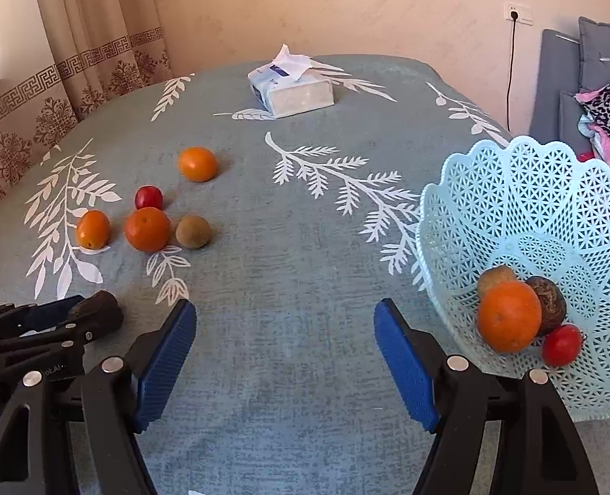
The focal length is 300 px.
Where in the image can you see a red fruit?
[563,345]

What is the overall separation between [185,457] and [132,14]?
1298mm

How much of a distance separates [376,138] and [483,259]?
19.2cm

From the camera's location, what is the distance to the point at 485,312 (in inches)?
5.66

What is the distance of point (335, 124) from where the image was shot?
35.3 cm

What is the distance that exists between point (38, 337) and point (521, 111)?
69.33 inches

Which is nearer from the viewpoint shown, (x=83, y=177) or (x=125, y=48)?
(x=83, y=177)

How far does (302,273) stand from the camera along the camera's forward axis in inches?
8.24

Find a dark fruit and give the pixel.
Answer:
(548,303)

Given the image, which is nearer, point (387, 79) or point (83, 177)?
point (83, 177)

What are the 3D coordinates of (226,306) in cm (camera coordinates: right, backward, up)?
(-5.2, -19.5, -4.0)

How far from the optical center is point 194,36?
918mm

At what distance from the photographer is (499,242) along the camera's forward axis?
0.201 meters

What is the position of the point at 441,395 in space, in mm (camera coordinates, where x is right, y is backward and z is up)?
(38, -69, -41)

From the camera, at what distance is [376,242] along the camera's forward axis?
0.223 m

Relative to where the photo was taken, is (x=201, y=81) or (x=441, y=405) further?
(x=201, y=81)

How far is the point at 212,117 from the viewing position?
407mm

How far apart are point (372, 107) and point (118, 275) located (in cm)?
37.1

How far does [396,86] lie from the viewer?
1.421 ft
